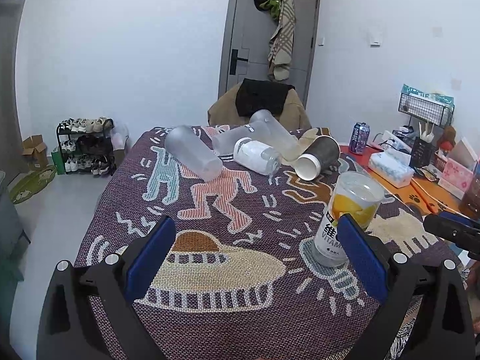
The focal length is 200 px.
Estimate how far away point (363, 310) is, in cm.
18.4
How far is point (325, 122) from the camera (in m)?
1.742
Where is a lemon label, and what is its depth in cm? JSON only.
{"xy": [352, 205], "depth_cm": 20.5}
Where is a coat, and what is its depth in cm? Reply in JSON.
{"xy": [259, 103], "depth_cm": 115.0}
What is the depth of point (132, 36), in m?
1.336
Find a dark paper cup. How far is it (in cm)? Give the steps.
Pixel: (318, 156)
Edges: (307, 148), (326, 168)
Size in pixels = √((326 − 307)² + (168 − 148)²) = 28 px
Physical size ≈ 6.7 cm
Depth = focal length × physical size / size in pixels = 200 × 6.7 / 28 = 47.9 cm
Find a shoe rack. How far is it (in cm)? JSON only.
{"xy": [85, 146], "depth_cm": 143.9}
